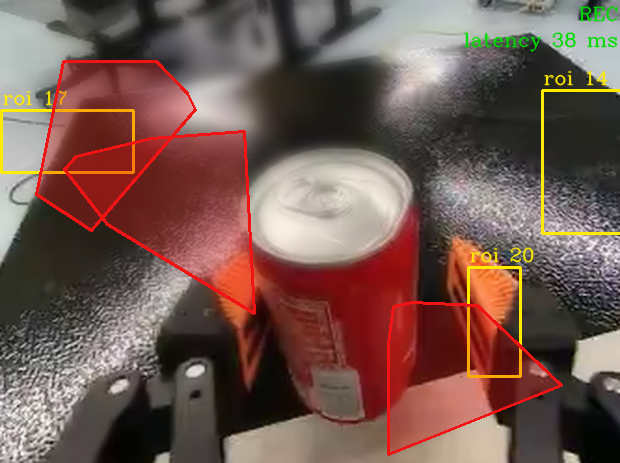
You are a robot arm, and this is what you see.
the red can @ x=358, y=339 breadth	0.05 m
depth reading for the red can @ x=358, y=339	0.15 m
